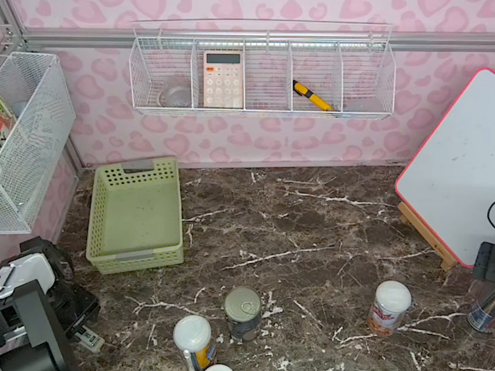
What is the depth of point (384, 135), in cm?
120.2
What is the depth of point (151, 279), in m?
1.006
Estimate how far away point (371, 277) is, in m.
1.004
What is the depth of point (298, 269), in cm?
101.9
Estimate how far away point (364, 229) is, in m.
1.093
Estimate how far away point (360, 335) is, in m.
0.918
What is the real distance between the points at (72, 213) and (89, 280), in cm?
22.7
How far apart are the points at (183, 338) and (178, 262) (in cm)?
26.6
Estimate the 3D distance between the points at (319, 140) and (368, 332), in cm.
54.0
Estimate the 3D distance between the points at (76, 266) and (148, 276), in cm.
17.8
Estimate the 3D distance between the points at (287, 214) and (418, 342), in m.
0.427
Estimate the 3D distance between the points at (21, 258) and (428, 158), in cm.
86.3
